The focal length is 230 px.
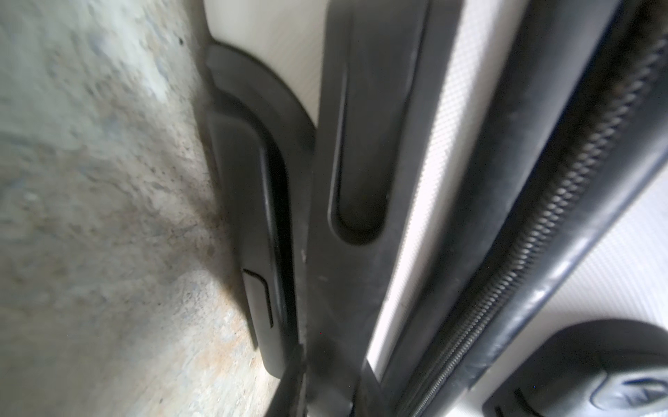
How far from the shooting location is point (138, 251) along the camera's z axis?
68 millimetres

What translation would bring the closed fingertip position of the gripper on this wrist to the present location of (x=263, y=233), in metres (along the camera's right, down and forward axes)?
(-0.022, -0.046, -0.006)

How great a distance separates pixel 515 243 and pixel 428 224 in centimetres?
2.5

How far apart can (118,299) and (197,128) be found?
53 millimetres

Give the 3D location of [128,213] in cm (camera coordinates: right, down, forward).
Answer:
(-5.3, -0.2, 6.3)

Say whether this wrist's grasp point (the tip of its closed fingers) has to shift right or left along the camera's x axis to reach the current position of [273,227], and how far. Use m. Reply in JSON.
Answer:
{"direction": "left", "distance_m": 0.018}

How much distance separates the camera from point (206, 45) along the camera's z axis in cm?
7.6

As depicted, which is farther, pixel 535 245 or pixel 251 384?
pixel 251 384

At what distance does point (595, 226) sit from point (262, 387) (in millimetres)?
215

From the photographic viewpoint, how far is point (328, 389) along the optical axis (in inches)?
2.76

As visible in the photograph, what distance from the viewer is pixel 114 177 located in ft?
0.191

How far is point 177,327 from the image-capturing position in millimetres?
88

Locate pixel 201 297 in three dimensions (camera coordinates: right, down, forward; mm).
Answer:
(-50, 30, 97)

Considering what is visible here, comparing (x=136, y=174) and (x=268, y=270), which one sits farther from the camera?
(x=268, y=270)

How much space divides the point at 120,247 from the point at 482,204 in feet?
0.330

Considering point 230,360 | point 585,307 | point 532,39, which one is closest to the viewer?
point 532,39

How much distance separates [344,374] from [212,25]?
0.334 feet

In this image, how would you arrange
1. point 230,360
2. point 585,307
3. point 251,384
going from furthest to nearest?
point 251,384
point 230,360
point 585,307

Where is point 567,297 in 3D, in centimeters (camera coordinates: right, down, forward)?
(8.6, 2.5, 8.2)

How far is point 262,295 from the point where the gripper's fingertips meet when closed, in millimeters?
34

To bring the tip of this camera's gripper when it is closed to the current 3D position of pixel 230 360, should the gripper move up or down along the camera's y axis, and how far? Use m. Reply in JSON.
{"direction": "down", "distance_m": 0.021}

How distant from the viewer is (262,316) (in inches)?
4.35

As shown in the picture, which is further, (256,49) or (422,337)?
(422,337)

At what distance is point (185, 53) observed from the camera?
2.73 inches

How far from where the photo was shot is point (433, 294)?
3.53 inches

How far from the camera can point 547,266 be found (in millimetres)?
69

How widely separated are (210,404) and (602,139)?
0.568ft
